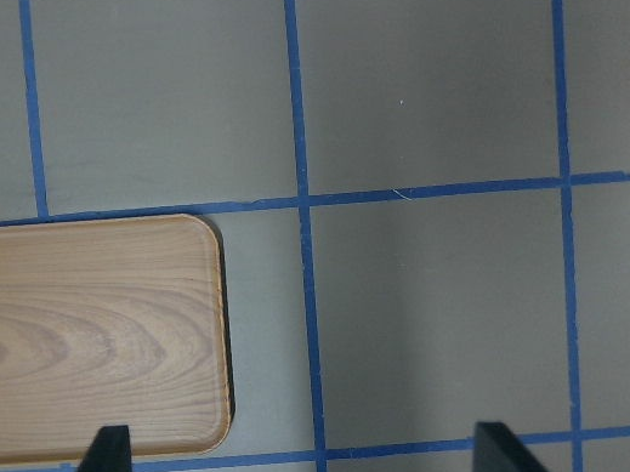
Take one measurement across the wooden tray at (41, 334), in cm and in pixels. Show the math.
Physical size ≈ 22.3 cm
Edges: (51, 225), (66, 458)
Size in the image = √((66 - 51)² + (458 - 225)²) = 233 px
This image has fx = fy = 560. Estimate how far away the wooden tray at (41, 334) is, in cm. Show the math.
Depth = focal length · physical size / size in the image = 560 · 22.3 / 233 = 53.6 cm
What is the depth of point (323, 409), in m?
0.53
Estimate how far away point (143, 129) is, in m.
0.52
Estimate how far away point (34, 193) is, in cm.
52.6
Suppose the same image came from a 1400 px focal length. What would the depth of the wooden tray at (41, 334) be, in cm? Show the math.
Depth = focal length · physical size / size in the image = 1400 · 22.3 / 233 = 134.0 cm
